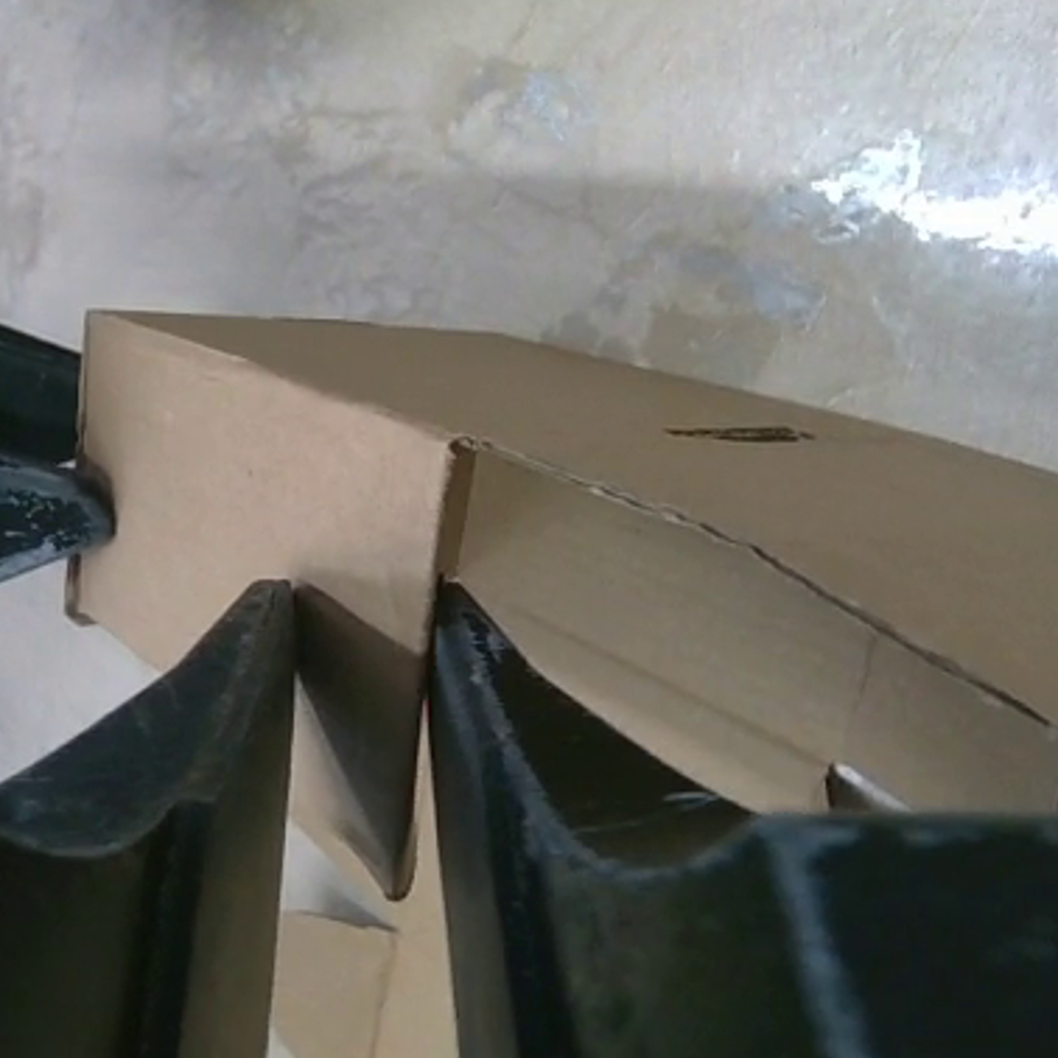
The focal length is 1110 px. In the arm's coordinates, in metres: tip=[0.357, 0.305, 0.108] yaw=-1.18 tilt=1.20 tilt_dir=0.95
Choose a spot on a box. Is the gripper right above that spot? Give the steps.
Box: at (1023, 650)
Where the gripper would land: (743, 579)
Gap right in the picture ≈ 0.079 m
Gap up in the picture ≈ 0.001 m
Picture right, in the arm's axes = (cos(yaw), sin(yaw)) = (cos(-1.18), sin(-1.18)) = (0.381, -0.925)
Picture up, in the arm's axes = (-sin(yaw), cos(yaw)) = (0.925, 0.381)
Move = gap right · picture right + gap up · picture up = 0.079 · (0.381, -0.925) + 0.001 · (0.925, 0.381) = (0.031, -0.073) m
Goal = tip + move = (0.357, 0.305) + (0.031, -0.073) = (0.388, 0.232) m
Length of the move = √(0.031² + (-0.073)²) = 0.079 m
Lined up (within 0.02 m)? 0.079 ≥ 0.02, so no
